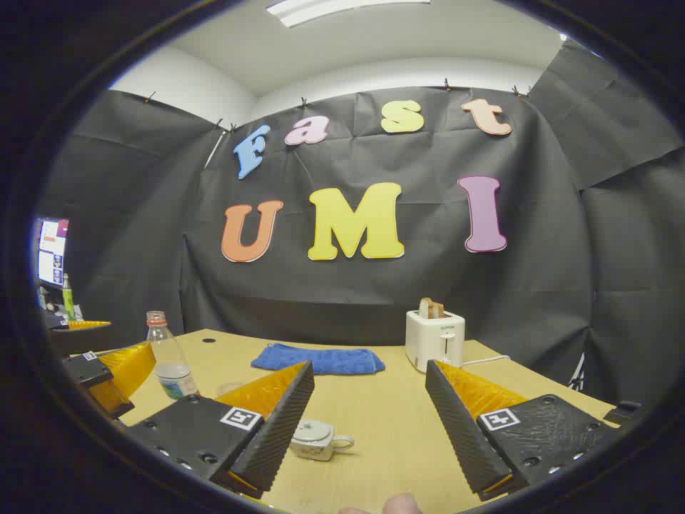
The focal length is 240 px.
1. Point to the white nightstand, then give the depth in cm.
I don't see a white nightstand.
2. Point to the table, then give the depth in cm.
(386, 429), 27.9cm
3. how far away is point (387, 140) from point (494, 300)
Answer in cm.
Point (494, 300) and point (387, 140) are 86.3cm apart.
